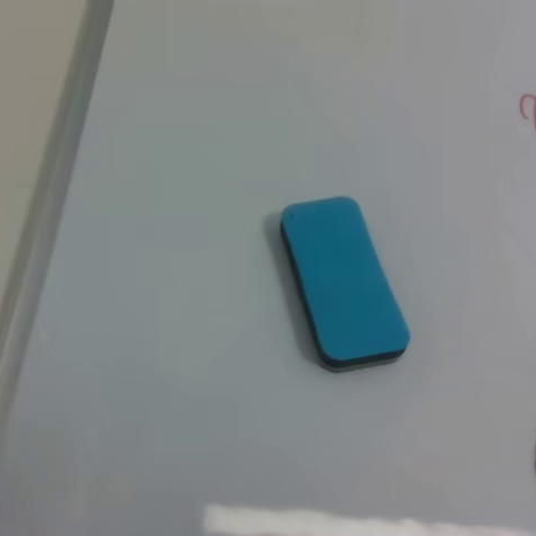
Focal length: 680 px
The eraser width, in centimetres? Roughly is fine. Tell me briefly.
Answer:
About 5 cm.
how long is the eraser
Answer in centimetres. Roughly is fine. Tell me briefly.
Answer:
Probably 11 cm.
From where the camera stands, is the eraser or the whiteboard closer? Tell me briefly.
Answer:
The closer one is the eraser.
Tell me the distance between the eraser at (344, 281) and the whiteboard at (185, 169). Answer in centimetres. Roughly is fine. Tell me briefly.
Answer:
Looks like 14 cm.
